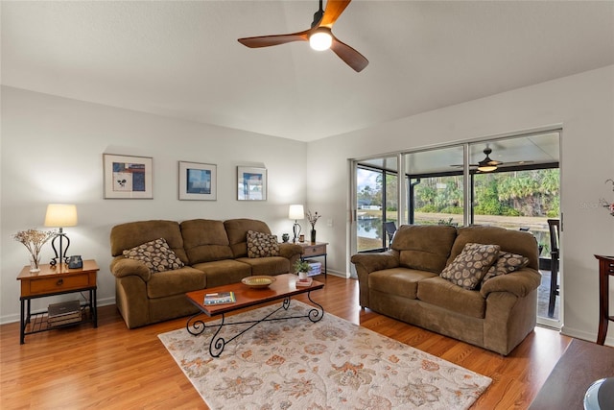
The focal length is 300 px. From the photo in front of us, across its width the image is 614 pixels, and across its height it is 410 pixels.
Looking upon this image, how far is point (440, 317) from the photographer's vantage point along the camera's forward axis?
9.62ft

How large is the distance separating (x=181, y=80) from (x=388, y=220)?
143 inches

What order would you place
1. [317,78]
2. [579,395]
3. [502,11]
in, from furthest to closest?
[317,78], [502,11], [579,395]

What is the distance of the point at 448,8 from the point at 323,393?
10.8ft

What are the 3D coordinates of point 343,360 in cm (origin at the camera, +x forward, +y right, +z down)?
(248, 31, 130)

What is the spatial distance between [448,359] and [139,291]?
9.99 feet

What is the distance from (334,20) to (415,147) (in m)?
2.69

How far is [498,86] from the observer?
11.0 feet

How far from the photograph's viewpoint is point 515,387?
7.00ft

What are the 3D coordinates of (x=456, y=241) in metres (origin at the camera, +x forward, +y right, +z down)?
(3.49, 1.77, 0.43)

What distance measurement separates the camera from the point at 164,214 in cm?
437

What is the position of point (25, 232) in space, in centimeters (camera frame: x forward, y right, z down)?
(301, -287, 28)

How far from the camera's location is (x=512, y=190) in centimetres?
353

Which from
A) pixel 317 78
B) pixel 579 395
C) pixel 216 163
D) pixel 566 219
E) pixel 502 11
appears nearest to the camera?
pixel 579 395

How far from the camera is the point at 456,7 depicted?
2.59 metres

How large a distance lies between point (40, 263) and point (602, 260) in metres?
5.69

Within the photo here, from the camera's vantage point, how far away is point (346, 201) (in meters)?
5.31

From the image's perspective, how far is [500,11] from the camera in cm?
252

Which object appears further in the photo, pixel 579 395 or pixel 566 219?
pixel 566 219

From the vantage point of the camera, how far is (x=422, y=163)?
442cm

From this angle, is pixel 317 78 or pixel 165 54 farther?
pixel 317 78

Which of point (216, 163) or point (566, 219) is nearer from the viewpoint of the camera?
point (566, 219)

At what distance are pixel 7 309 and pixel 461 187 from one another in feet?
18.5
